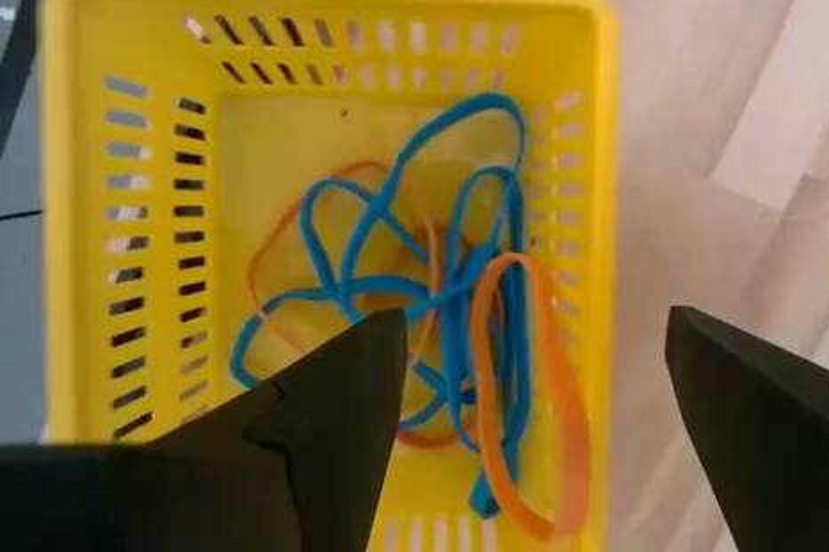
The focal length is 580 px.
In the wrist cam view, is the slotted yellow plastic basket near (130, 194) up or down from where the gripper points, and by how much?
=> 0.8 inches up.
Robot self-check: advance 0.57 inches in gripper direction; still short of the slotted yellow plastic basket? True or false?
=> true
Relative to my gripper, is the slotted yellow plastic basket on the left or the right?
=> Left, that's it.
